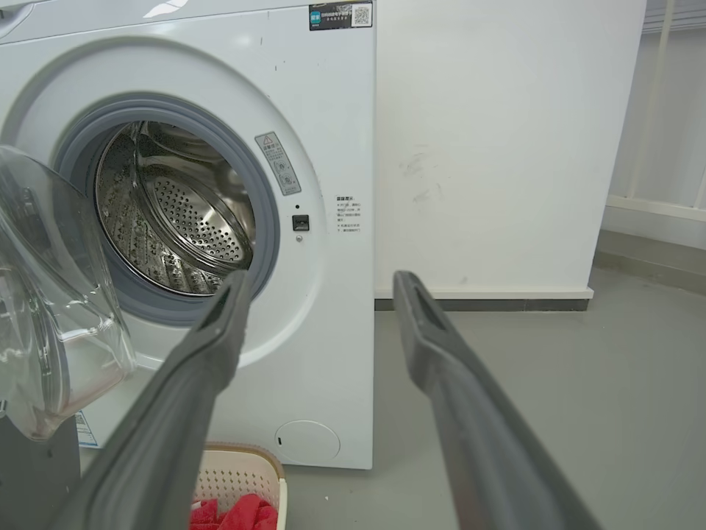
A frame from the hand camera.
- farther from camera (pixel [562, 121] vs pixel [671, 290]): Pixel [671, 290]
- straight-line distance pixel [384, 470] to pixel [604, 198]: 36.3 inches
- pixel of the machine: [318, 147]
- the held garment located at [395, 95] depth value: Held garment not visible
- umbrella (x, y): Not in frame
